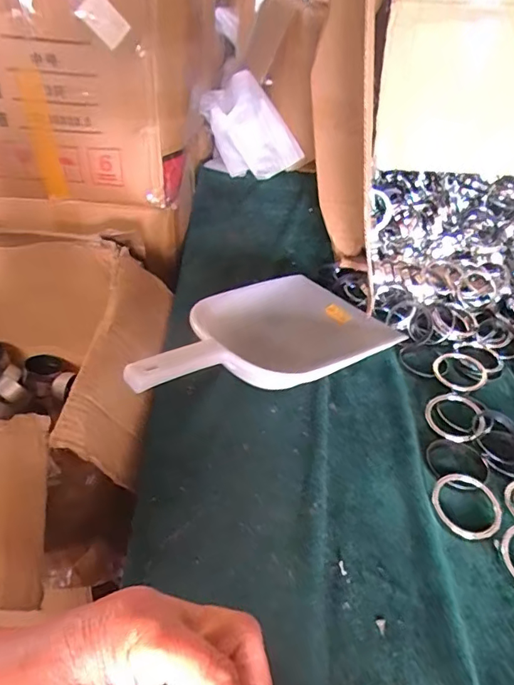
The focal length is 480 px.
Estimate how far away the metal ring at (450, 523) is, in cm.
49.3
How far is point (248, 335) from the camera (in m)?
0.583
